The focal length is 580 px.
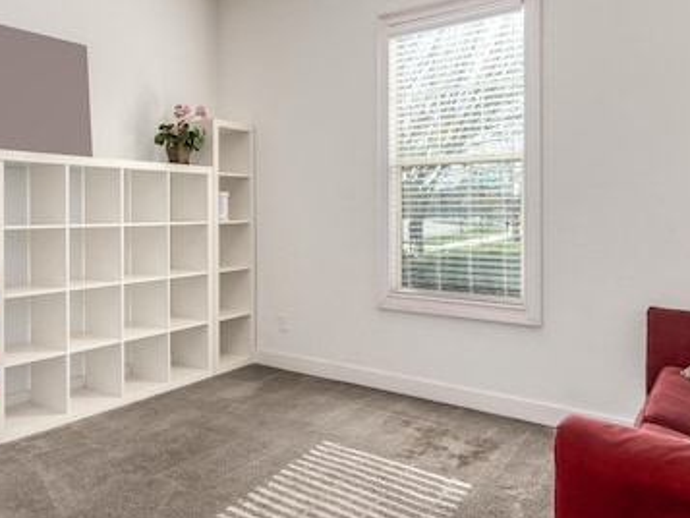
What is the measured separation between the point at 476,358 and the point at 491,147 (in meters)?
1.21

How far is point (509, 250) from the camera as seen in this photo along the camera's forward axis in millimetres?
3318

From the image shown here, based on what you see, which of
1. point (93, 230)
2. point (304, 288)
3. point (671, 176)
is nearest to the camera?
point (671, 176)

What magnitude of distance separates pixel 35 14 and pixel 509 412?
139 inches

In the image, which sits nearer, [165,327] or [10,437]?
[10,437]

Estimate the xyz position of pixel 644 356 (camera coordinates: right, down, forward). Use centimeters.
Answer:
(145, 46, 297)

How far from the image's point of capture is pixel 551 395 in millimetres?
3218

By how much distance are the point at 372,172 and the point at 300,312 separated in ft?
3.71

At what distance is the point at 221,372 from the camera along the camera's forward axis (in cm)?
405

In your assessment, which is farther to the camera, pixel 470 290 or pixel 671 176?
pixel 470 290

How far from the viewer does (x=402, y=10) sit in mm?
3473

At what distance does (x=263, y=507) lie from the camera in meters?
2.27

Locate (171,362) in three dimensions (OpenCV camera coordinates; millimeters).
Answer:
(-1201, 699, 3970)

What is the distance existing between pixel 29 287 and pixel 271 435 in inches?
62.6

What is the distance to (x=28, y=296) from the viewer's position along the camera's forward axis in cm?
288

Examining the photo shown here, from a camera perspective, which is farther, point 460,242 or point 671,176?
point 460,242

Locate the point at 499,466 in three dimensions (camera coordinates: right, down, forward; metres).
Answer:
(0.67, 0.90, 2.69)

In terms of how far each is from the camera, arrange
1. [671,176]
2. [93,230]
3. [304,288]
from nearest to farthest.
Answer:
[671,176] < [93,230] < [304,288]

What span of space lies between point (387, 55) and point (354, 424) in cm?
222

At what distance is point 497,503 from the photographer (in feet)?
7.71

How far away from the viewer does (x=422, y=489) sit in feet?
8.04

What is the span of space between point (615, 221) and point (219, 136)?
2659 mm

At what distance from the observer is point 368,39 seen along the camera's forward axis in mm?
3639
